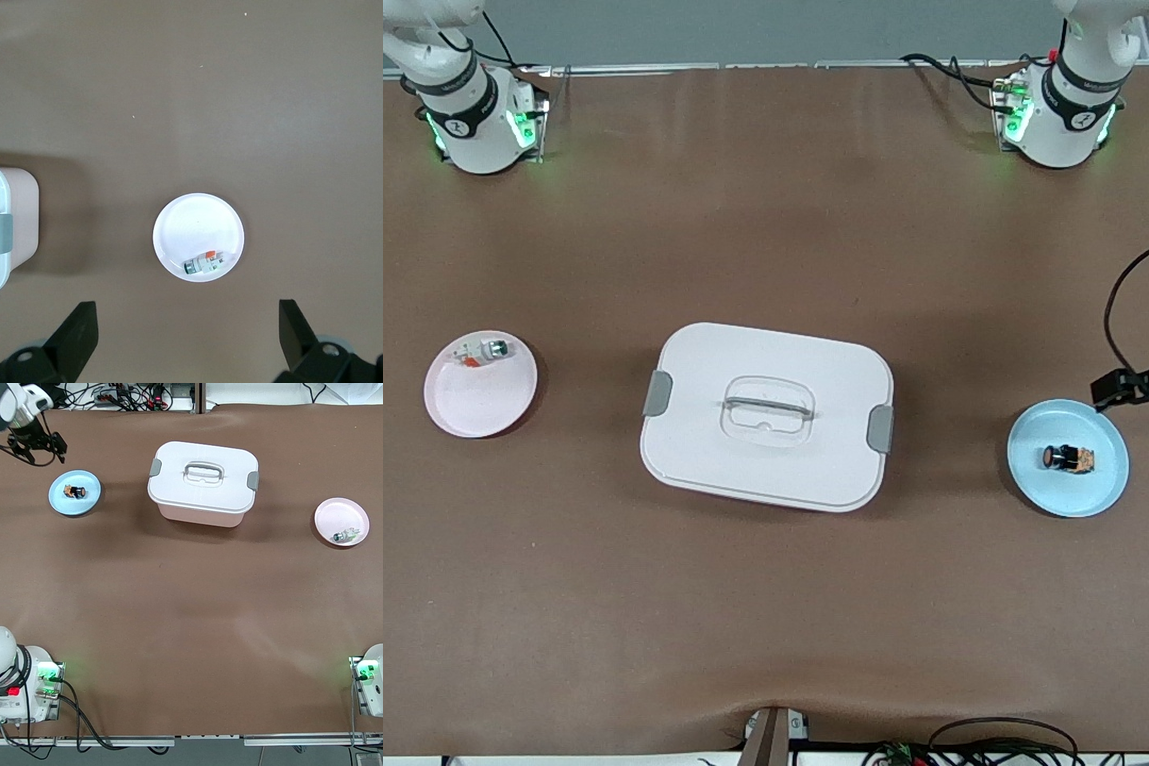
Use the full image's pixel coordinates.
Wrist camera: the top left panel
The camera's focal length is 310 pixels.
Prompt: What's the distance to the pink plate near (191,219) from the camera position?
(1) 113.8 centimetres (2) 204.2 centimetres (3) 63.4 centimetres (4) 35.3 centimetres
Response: 3

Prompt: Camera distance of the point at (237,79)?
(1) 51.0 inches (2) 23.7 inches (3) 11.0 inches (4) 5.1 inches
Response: 2

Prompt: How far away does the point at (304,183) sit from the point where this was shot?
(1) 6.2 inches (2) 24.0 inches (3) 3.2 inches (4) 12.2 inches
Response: 2

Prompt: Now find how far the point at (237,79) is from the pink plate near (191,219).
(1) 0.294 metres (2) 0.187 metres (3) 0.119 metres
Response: 1

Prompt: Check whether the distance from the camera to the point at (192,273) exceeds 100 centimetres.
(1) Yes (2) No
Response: 2

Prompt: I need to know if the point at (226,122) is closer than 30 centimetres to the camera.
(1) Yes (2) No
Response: 2

